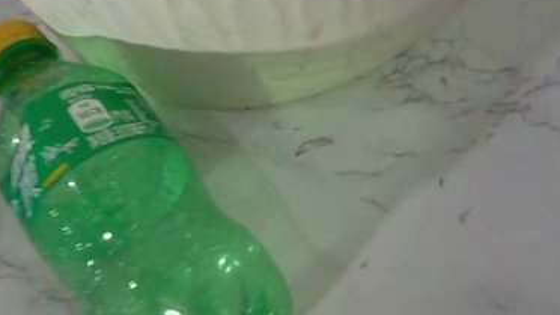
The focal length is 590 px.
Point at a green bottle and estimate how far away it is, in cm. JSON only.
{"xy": [181, 293], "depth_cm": 17.1}
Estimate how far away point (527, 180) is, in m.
0.202
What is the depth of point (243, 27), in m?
0.185
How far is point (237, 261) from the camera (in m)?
0.177
